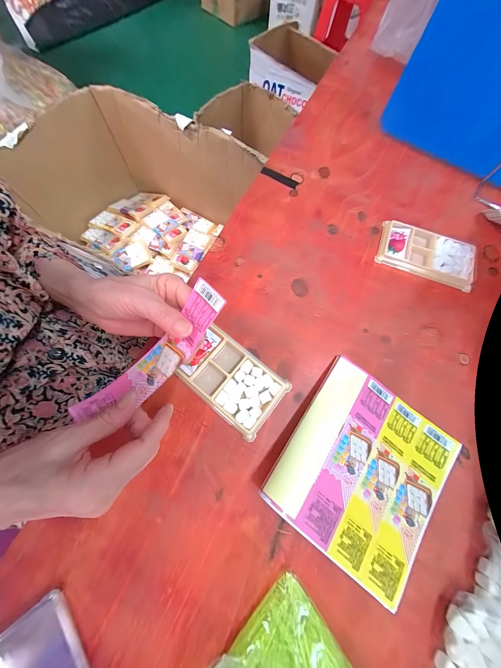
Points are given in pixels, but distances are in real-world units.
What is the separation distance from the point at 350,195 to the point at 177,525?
1.689 feet

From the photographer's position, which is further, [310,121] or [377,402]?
[310,121]

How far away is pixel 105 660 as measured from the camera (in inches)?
7.32

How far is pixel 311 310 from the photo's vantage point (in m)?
0.296

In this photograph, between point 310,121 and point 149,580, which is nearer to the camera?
point 149,580

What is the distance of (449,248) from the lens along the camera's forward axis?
0.323 metres

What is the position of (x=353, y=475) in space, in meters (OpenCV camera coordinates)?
(0.104, 0.144, 0.218)

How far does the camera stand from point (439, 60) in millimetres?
339

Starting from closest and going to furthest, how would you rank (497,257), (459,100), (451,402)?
(451,402) < (497,257) < (459,100)

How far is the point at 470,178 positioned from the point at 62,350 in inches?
27.08

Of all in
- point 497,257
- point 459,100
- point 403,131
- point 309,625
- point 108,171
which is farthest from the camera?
point 108,171

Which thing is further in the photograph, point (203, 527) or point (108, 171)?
point (108, 171)

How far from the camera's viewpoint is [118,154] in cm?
64.7

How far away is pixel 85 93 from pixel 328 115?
1.910 ft

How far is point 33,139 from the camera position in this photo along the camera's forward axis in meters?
0.514

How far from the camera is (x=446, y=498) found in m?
0.234

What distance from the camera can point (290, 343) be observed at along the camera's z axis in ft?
0.928

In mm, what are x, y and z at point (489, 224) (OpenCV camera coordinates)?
(399, -183, 359)

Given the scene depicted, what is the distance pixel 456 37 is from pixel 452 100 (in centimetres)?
9.6

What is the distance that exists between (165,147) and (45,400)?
0.684m

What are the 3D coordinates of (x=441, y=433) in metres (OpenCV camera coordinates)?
(0.221, 0.115, 0.249)

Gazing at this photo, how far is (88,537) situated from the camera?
20.8cm

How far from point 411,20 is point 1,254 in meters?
0.848
